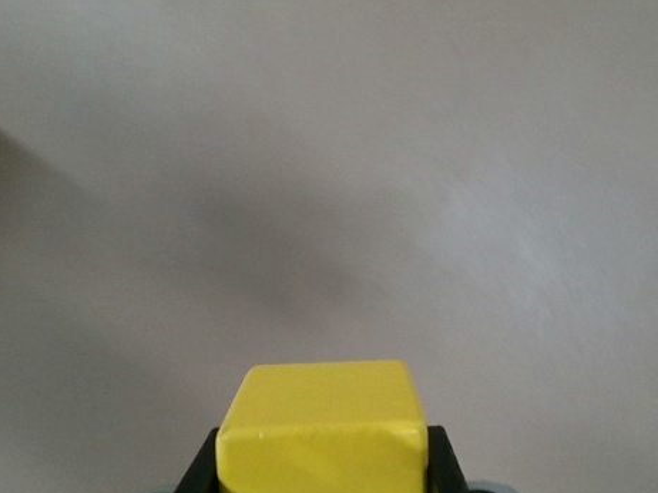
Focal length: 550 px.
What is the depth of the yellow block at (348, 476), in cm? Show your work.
True size ≈ 4.9 cm
Edge pixels: (220, 476), (425, 476)
Apparent size = 425 − 220 = 205 px
Distance from the camera = focal length × true size ÷ apparent size = 550 × 4.9 ÷ 205 = 13.1 cm
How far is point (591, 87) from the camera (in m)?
0.390
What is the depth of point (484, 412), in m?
0.412
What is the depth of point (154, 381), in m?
0.422
